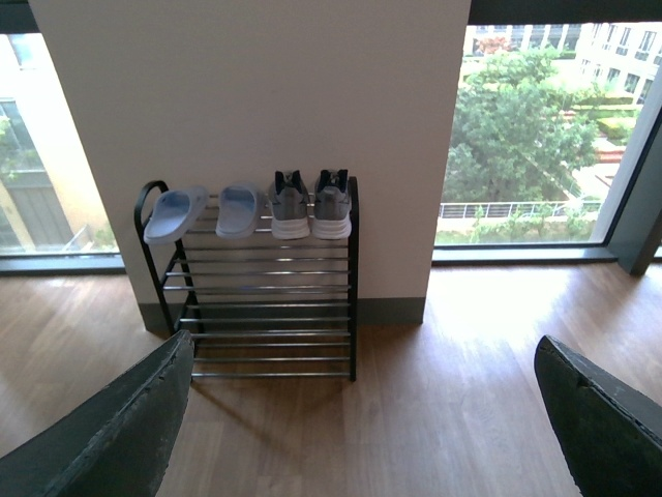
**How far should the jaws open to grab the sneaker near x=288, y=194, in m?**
0.074m

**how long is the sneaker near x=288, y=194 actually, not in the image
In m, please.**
0.145m

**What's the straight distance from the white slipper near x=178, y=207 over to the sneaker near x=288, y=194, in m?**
0.223m

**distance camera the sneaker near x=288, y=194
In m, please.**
0.826m

